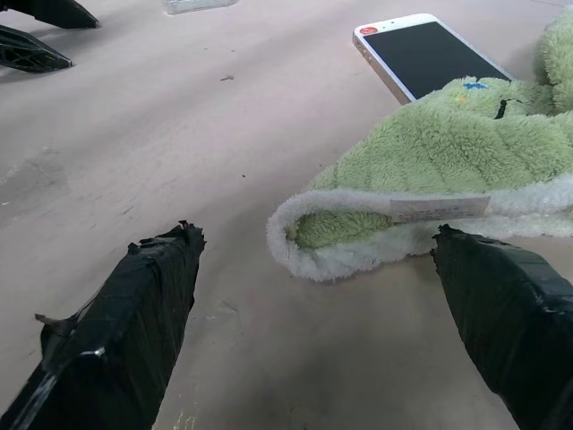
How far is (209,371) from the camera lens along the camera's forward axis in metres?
0.10

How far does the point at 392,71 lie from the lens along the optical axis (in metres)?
0.18

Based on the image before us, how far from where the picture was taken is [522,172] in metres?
0.11

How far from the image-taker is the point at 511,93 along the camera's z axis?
0.468 ft

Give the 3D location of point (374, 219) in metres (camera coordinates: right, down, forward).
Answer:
(0.030, 0.002, 0.112)

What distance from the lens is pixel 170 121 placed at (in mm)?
183

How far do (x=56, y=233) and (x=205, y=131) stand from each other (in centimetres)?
8.0

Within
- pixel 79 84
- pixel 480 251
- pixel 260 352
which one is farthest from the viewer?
pixel 79 84

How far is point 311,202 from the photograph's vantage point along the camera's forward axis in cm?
10.9

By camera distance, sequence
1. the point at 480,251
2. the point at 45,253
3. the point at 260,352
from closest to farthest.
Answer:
the point at 480,251, the point at 260,352, the point at 45,253

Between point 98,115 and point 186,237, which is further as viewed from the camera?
point 98,115

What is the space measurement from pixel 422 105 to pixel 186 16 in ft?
0.73

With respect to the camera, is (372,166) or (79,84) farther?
(79,84)

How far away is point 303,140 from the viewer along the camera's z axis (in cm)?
16.2

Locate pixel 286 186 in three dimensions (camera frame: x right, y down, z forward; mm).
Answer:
(2, -11, 144)

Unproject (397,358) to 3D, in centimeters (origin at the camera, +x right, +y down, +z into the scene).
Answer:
(3.2, 4.0, 9.7)

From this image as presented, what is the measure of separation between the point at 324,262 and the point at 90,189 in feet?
0.36

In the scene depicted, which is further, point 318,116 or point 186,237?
point 318,116

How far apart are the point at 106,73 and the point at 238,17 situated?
0.347ft

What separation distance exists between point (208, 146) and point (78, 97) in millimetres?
105

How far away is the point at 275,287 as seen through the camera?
4.50 inches

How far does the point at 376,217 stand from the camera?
4.43 inches

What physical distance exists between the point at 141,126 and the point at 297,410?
154 mm
